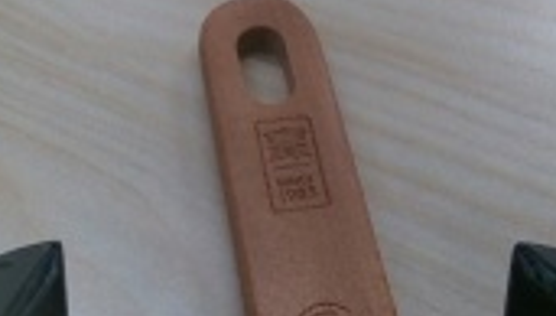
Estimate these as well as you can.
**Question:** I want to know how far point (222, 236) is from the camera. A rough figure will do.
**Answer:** About 13 cm from the camera.

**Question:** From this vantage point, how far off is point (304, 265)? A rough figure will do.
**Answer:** Looks like 12 cm.

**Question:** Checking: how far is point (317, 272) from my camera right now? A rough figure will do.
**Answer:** About 12 cm.

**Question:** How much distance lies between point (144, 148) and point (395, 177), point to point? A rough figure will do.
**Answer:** About 5 cm apart.

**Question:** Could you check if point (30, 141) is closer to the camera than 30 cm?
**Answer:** Yep.

